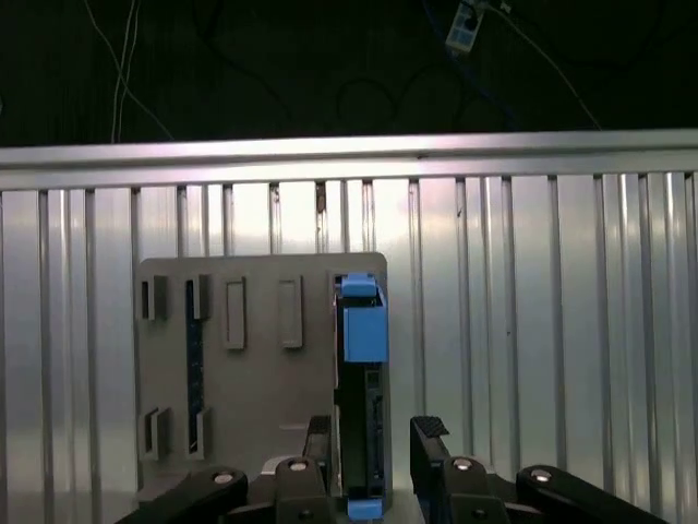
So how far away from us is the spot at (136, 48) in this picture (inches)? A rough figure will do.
48 in.

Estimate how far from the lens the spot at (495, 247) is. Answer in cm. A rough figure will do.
37 cm.

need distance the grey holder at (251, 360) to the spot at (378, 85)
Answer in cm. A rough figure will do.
104 cm.

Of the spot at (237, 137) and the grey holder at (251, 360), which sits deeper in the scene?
The spot at (237, 137).

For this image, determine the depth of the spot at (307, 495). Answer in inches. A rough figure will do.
4 in.

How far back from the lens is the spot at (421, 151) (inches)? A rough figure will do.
15 in.

